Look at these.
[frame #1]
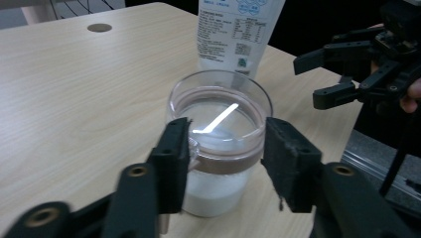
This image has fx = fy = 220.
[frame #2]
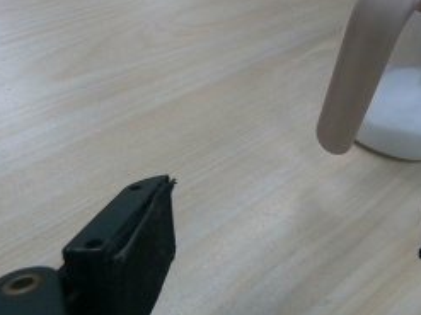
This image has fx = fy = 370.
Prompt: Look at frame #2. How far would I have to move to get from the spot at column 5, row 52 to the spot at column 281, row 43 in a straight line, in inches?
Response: 7 inches

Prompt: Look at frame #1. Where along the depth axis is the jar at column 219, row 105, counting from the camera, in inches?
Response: 7 inches

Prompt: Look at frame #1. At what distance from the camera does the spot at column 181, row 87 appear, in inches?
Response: 7 inches

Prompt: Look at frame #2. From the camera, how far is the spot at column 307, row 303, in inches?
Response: 5 inches

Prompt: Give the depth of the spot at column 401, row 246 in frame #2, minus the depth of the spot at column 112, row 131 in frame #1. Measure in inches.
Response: -5 inches

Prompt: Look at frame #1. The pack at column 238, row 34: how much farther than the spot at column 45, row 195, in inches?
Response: 3 inches

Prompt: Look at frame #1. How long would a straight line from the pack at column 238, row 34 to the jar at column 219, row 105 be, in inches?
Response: 6 inches

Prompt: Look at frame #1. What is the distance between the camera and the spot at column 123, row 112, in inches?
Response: 11 inches

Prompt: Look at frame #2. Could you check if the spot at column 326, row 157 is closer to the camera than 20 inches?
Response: yes

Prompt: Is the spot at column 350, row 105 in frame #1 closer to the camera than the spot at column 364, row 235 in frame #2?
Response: no

